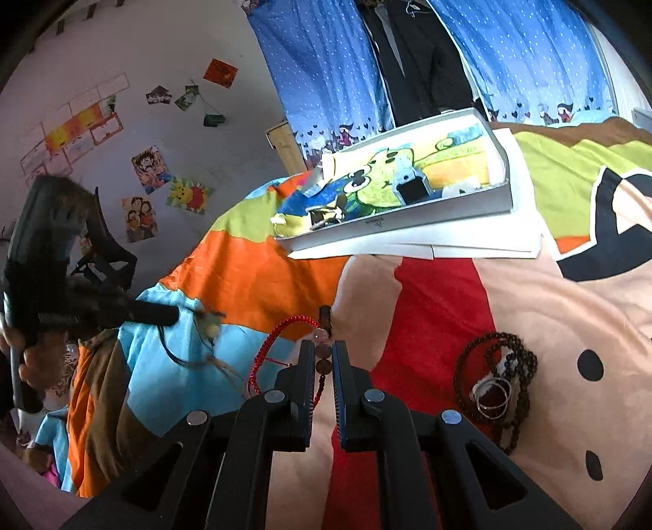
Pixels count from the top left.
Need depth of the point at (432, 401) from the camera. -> approx. 163mm
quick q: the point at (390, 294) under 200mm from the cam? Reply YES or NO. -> NO
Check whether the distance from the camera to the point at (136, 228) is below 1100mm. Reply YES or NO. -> NO
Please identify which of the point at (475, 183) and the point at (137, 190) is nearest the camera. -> the point at (475, 183)
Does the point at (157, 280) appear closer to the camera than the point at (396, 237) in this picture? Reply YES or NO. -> NO
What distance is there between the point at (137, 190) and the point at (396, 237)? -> approx. 2098mm
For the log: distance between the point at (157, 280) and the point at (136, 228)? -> approx. 473mm
